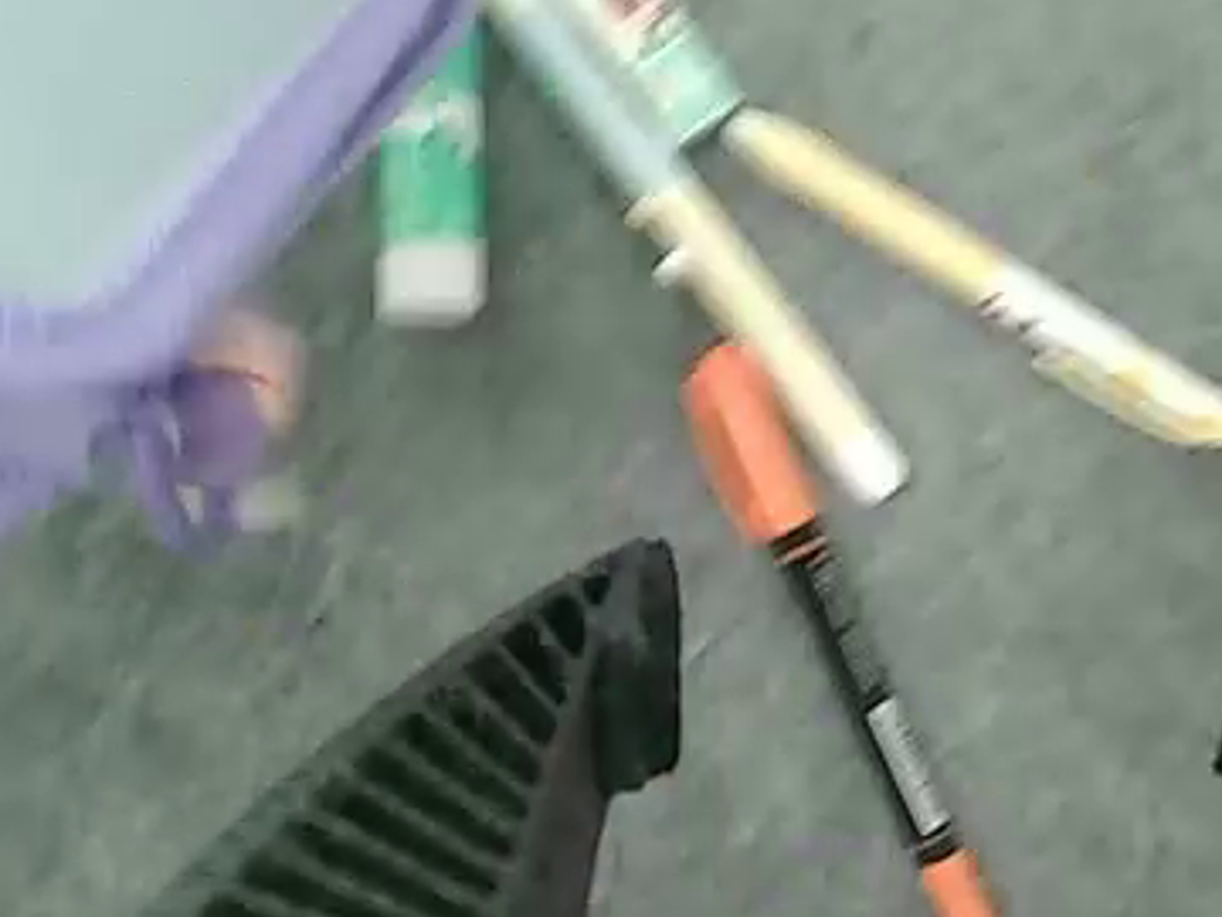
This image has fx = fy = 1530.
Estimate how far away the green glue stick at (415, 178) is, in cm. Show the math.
Physical size ≈ 2.3 cm
Opposite edges: (371, 178), (487, 178)
Size in the image = 487 - 371 = 116 px
Depth = focal length * physical size / size in the image = 1530 * 2.3 / 116 = 30.3 cm
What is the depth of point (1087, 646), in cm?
33.5
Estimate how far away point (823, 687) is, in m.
0.322
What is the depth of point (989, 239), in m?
0.344
